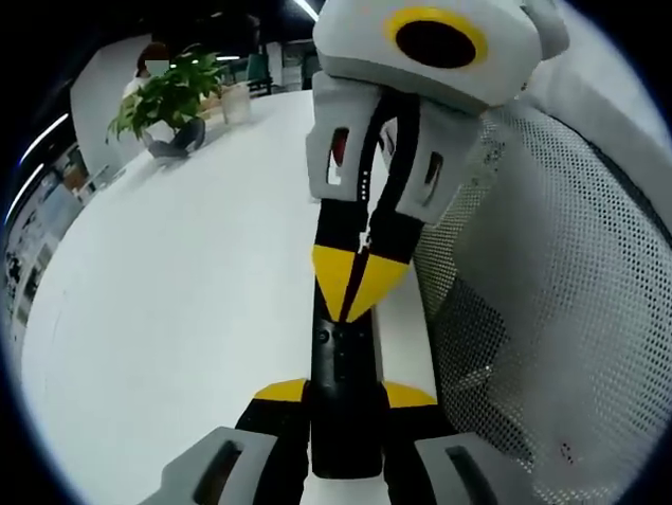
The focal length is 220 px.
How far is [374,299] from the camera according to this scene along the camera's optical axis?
4.84 inches

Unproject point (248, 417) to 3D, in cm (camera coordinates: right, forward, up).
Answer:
(-3.6, 6.5, -6.3)

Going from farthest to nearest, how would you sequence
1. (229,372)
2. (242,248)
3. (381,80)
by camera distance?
(242,248) → (229,372) → (381,80)

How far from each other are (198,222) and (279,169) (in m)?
0.144

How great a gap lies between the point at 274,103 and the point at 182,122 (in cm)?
54.8

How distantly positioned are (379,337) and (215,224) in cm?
21.6

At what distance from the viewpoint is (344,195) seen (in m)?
0.105

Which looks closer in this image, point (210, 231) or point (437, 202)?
point (437, 202)

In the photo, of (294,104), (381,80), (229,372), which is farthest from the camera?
(294,104)

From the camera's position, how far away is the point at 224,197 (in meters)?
0.277

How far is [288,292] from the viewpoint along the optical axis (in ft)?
0.567

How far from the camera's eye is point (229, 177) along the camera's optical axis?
0.319 metres

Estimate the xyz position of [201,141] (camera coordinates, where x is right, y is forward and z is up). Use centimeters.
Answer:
(-35.5, 45.9, 29.8)

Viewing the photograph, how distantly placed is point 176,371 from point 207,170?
13.91 inches

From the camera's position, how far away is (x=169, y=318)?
15.6cm

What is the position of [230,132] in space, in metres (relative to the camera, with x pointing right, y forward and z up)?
(-0.308, 0.531, 0.351)

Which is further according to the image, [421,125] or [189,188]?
[189,188]

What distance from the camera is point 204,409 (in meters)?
0.108

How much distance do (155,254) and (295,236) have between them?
187 mm

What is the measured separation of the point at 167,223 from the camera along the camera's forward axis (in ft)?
0.826

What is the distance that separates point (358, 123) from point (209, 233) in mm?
210

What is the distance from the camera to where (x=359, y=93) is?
0.086 metres

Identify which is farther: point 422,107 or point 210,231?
point 210,231
